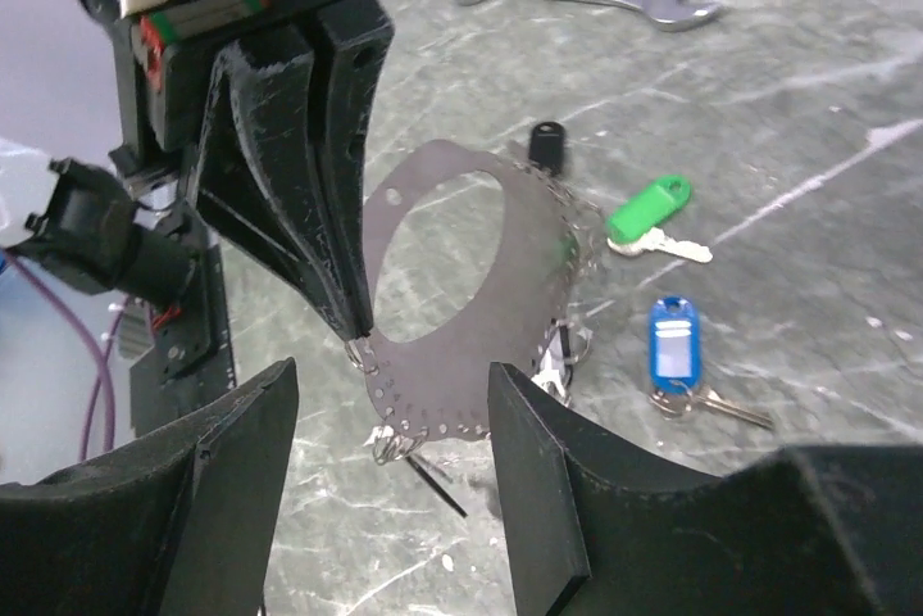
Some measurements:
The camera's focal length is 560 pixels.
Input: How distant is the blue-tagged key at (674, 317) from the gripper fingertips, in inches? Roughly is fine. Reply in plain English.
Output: Right now, the blue-tagged key at (674, 317) is 7 in from the gripper tips.
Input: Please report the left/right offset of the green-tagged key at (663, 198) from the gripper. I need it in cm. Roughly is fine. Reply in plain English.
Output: The TCP must translate sideways to align with the green-tagged key at (663, 198), by 14 cm to the right.
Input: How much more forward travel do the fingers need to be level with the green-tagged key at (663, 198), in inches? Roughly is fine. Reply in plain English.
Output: Moving straight along its axis, the tool tip reaches the level of the green-tagged key at (663, 198) after 6 in.
